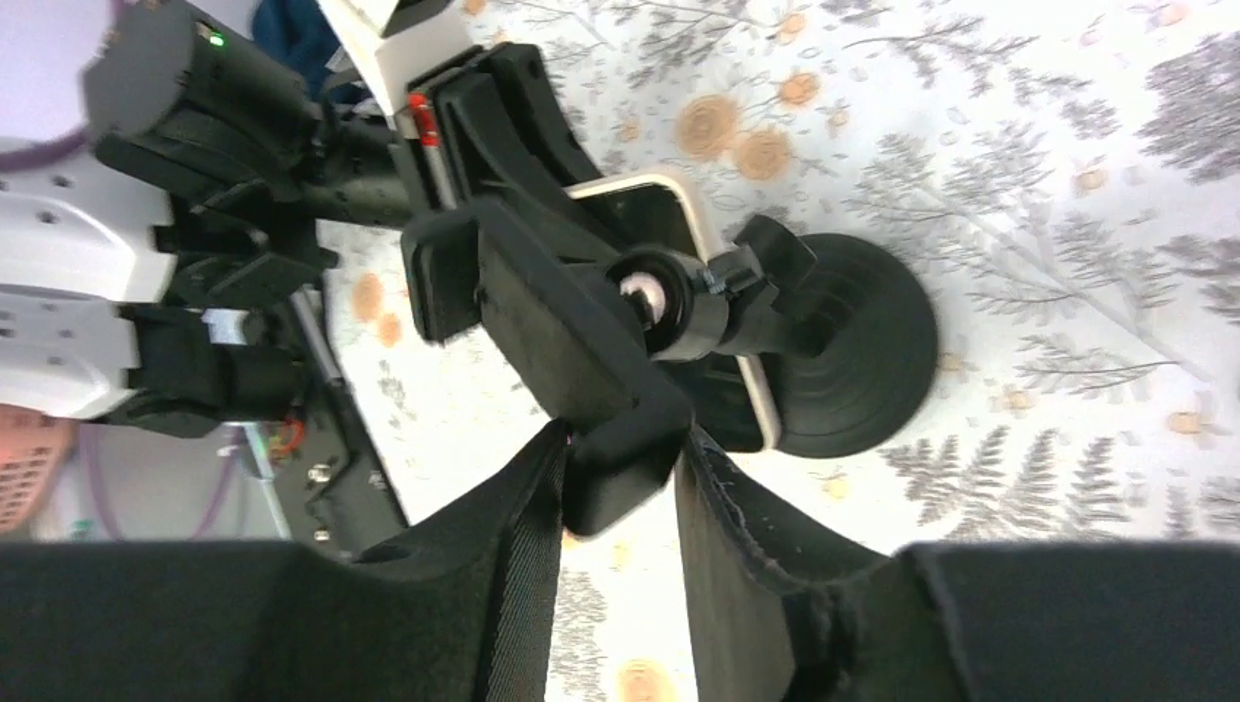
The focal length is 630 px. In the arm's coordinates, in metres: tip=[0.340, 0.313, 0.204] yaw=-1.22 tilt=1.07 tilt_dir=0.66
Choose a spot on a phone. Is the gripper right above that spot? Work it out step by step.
Phone: pixel (648, 201)
Going straight down, the gripper lands at: (622, 435)
Error right in the image ~ -0.036 m, after correcting for the viewing angle (in raw pixels, the point is right of the landing spot)
Error up in the image ~ 0.091 m
Image right, in the arm's axes = (cos(yaw), sin(yaw)) = (cos(-1.22), sin(-1.22)) = (0.344, -0.939)
Image up, in the arm's axes = (-sin(yaw), cos(yaw)) = (0.939, 0.344)
Move = error right * image right + error up * image up = -0.036 * (0.344, -0.939) + 0.091 * (0.939, 0.344) = (0.073, 0.065) m
New position = tip + move = (0.340, 0.313) + (0.073, 0.065) = (0.413, 0.378) m
Length of the move = sqrt(0.073**2 + 0.065**2) = 0.098 m
Lined up (within 0.02 m)? 0.098 >= 0.02, so no
